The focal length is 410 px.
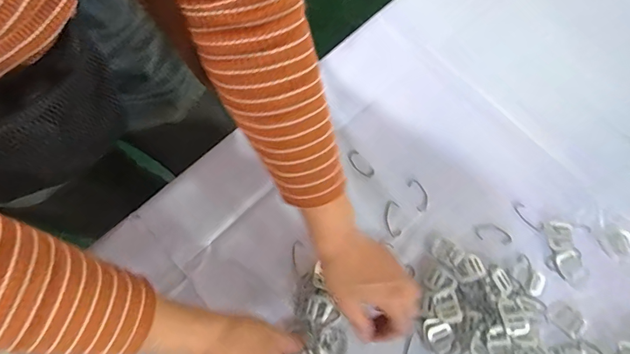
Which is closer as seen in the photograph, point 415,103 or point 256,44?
point 256,44

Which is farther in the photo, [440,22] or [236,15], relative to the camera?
[440,22]

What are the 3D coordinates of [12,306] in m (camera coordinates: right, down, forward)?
(-0.175, 0.075, 0.236)

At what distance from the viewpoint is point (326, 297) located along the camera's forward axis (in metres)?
0.427

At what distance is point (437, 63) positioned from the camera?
539 mm

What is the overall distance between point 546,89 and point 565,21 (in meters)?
0.122

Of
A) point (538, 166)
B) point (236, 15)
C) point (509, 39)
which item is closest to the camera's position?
point (236, 15)

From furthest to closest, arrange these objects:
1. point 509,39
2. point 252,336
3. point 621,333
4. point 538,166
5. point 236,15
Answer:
point 509,39 → point 538,166 → point 621,333 → point 252,336 → point 236,15

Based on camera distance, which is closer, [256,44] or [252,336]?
[256,44]

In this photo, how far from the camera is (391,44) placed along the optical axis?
0.546 metres

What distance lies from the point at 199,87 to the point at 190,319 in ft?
1.065

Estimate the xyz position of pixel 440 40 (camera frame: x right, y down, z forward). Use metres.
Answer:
(0.170, -0.185, 0.554)

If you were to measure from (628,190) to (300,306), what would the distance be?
0.400 metres

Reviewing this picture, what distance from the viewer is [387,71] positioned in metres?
0.531

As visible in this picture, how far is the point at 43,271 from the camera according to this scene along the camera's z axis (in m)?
0.255

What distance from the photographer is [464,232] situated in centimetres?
45.3

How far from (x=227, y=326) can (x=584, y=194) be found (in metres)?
0.421

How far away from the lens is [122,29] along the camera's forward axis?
412 mm

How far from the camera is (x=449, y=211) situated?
46.1 cm

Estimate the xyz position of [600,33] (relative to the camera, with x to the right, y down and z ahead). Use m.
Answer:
(0.390, -0.196, 0.558)

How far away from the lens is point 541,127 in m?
0.503

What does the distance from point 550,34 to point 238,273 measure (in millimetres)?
518

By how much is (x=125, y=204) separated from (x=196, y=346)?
37.5 centimetres
